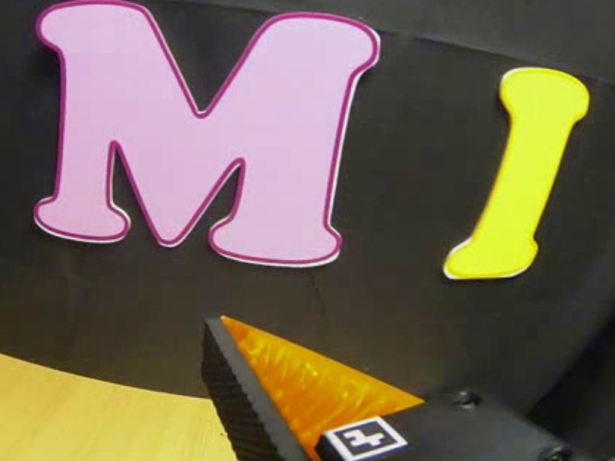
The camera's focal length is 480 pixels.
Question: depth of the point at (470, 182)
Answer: 54.2 centimetres

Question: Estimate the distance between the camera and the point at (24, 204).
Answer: 48.1 centimetres

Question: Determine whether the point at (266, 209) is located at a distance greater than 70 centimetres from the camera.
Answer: no

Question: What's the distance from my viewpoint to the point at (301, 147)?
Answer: 47.9 centimetres

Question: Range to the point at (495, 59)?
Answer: 47.9 centimetres

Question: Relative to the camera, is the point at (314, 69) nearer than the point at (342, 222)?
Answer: yes

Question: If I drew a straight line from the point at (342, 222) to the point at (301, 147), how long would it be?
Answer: 11.1 centimetres

